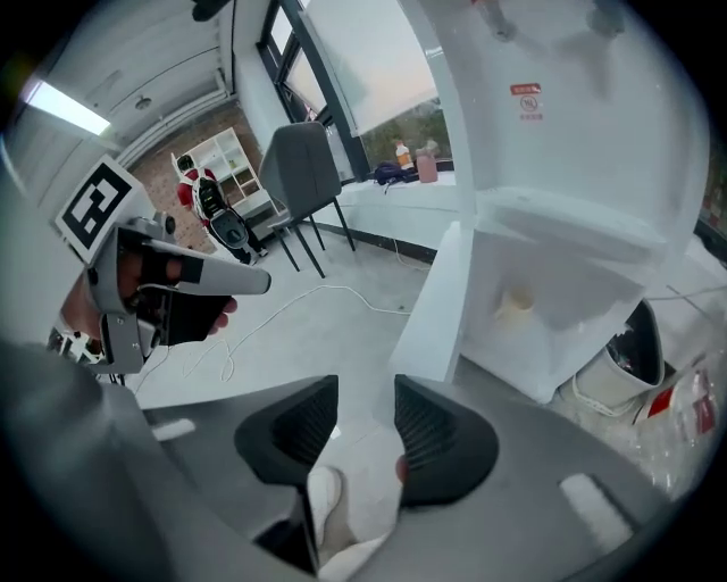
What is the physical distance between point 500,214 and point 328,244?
1.457 m

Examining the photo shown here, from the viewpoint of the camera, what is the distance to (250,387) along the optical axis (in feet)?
2.018

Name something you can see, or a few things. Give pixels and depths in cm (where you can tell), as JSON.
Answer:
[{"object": "cabinet door", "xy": [442, 299]}, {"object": "white water dispenser", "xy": [568, 124]}, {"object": "white cabinet", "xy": [556, 314]}, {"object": "grey floor", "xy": [331, 331], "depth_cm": 72.8}]

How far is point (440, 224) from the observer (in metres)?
0.633

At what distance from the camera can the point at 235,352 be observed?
0.815m

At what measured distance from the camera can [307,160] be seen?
0.675 metres

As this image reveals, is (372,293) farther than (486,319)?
Yes

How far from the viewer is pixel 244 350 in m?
0.807

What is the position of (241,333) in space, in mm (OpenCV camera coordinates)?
(-774, 276, 937)

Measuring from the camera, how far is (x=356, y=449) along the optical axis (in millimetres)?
362

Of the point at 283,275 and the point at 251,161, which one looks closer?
the point at 283,275

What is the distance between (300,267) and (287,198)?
2.339 feet

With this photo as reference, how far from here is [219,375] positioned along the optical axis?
70.9 cm

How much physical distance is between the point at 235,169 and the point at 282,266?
192.2 cm

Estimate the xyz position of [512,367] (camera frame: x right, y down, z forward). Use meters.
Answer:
(0.373, 0.193, 0.324)

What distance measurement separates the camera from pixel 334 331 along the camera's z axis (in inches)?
28.38

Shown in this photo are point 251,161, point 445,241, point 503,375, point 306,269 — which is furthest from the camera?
point 251,161

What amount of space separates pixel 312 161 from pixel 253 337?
0.991 meters
